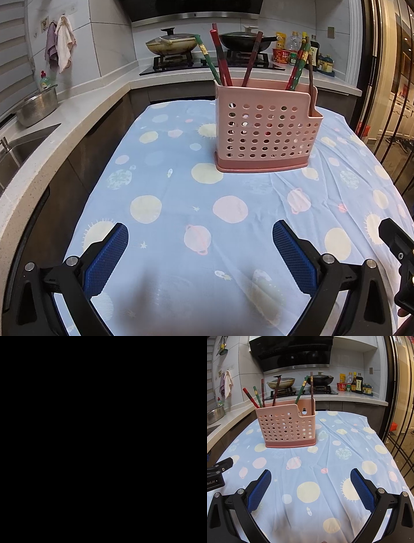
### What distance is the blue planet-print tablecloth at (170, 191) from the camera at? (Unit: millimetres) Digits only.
271

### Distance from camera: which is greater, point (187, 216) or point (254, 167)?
point (254, 167)

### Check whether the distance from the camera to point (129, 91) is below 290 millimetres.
No

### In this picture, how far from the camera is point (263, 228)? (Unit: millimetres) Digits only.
218

